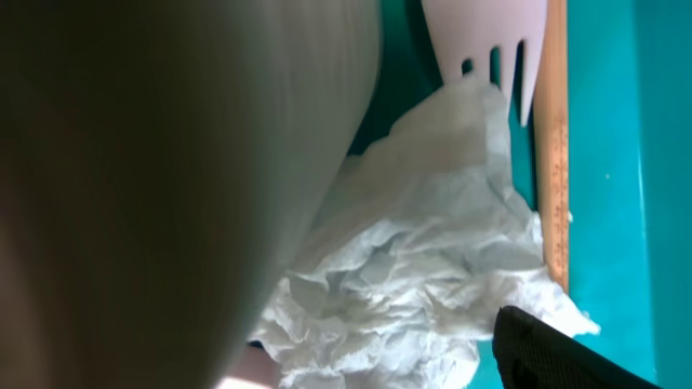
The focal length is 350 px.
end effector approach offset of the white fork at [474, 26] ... 0.5 in
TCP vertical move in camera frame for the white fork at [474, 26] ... up
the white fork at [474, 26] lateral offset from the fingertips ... 1.1 in to the right
